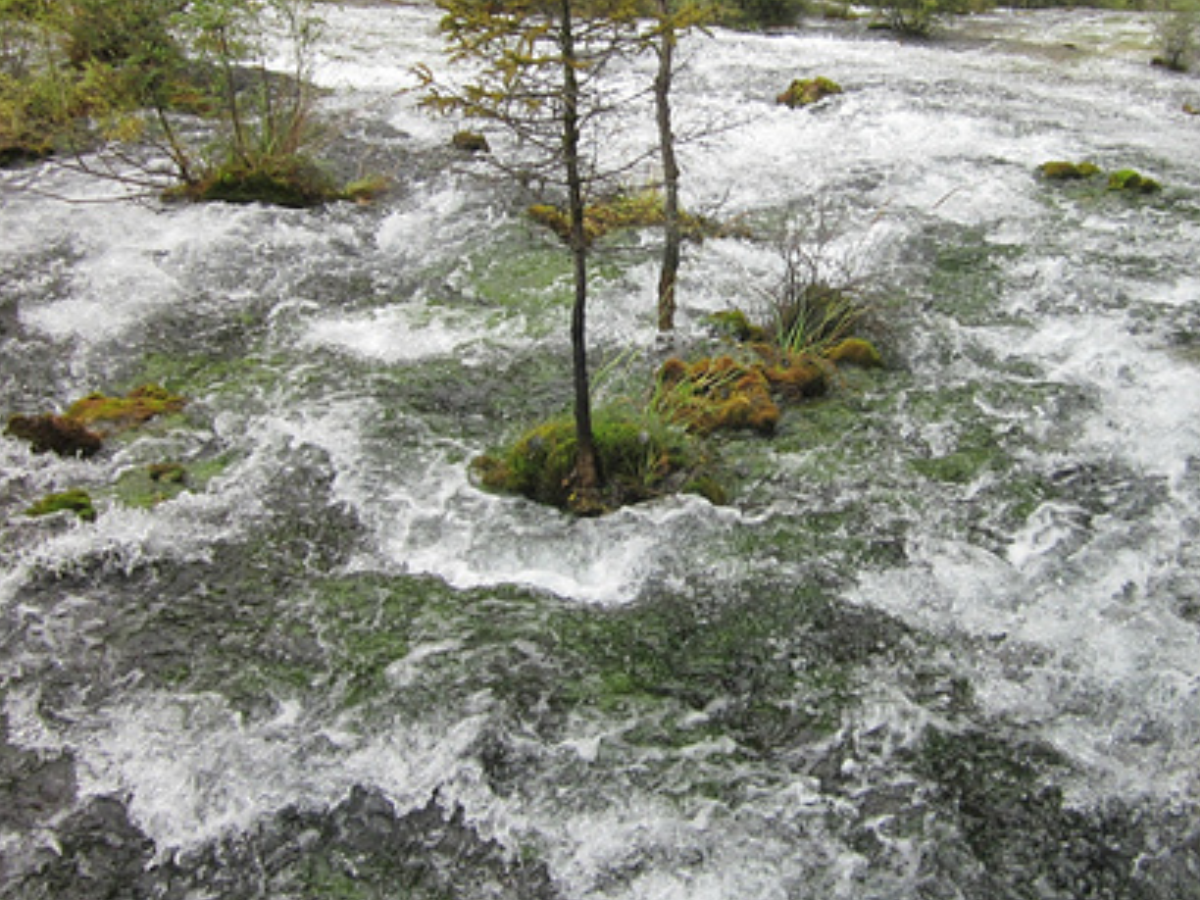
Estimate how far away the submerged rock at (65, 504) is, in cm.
600.8
